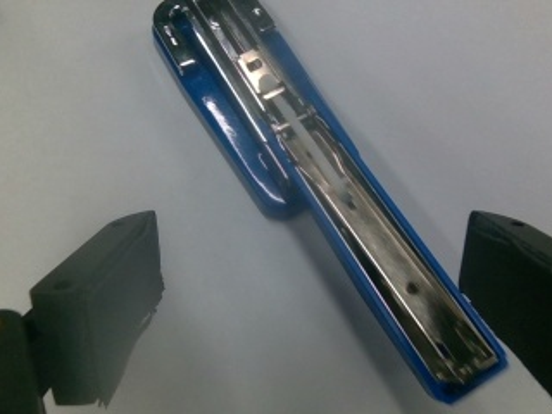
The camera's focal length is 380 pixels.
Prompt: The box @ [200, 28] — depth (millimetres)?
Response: Not visible

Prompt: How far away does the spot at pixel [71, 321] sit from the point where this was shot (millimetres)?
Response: 66

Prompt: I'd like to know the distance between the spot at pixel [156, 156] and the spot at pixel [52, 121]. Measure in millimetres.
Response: 59

